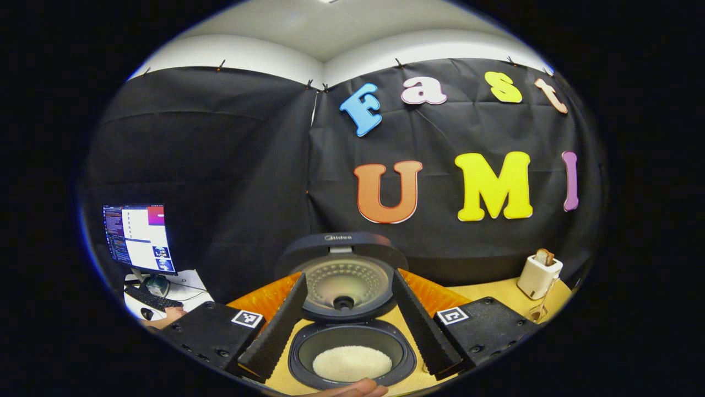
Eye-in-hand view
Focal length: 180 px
(1) what depth is the surface at [331, 141] at
Use inches.
Solution: 32.7 inches.
(2) So is the surface at [277, 76] further from the camera than 49 inches, would you say? (Y/N)
Solution: N.
(3) how far away is the surface at [325, 268] from the camera in this shot
Use inches.
Solution: 8.7 inches.
(4) From where this photo was taken, how far away is the surface at [467, 273]? Use inches.
Solution: 20.7 inches.
(5) Depth reading at the surface at [314, 210]? Use inches.
Solution: 33.0 inches.
